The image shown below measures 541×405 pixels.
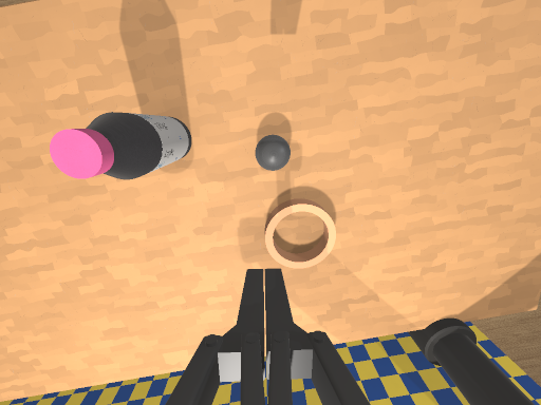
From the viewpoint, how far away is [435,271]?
382 mm

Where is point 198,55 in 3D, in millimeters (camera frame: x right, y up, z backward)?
(-83, 168, -274)

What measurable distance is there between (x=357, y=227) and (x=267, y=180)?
149 millimetres

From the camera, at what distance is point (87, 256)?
0.34 metres

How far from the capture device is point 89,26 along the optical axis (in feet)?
0.85

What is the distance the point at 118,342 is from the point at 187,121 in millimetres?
375

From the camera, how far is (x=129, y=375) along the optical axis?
42.0 centimetres

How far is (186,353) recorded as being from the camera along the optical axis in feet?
1.35

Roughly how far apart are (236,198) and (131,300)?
0.765 ft

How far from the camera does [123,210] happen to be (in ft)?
1.07

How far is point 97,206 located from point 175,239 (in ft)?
0.36

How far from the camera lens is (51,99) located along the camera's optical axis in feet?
0.92

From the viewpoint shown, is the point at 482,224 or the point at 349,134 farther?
the point at 482,224

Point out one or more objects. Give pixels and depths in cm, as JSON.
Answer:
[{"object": "bottle", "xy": [120, 146], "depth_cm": 16.7}, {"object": "ball", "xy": [273, 152], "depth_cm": 27.0}]

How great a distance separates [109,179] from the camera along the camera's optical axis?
31.3 centimetres

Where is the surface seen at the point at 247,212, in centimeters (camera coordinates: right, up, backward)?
(-3.2, -1.4, -33.6)

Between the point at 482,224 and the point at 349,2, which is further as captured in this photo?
the point at 482,224

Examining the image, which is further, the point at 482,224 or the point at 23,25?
the point at 482,224
